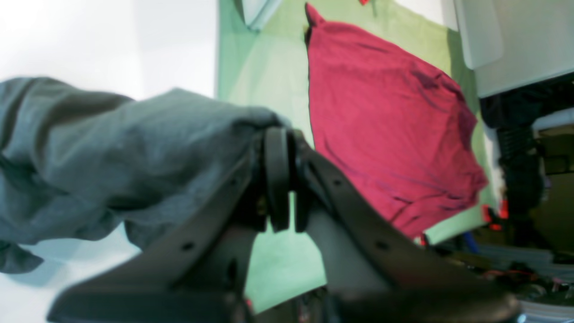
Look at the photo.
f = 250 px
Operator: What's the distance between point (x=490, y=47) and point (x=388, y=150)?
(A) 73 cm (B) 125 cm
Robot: (A) 73 cm
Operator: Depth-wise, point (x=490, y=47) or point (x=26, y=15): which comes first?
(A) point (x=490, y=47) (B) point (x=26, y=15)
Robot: (B) point (x=26, y=15)
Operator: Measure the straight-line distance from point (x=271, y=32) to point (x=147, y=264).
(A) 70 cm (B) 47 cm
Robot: (B) 47 cm
